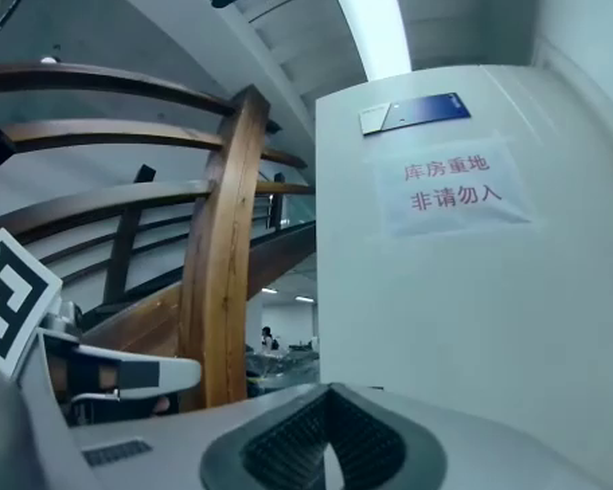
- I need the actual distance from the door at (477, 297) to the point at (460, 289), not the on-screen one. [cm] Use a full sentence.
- The real-world distance between the door at (477, 297) and the point at (460, 289) is approximately 3.3 centimetres.
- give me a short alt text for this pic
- gripper's view of a wooden railing and a white door
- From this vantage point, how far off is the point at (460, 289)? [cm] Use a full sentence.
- The point at (460, 289) is at a depth of 27.9 centimetres.
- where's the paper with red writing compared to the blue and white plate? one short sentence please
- the paper with red writing is stuck on the white surface, just below the blue and white plate.
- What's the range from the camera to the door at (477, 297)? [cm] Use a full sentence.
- The door at (477, 297) appears at a camera distance of 25.9 centimetres.
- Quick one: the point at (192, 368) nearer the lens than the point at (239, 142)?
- yes
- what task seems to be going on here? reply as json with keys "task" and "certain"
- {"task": "possibly moving up to or through a storeroom door with a gripper", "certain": false}
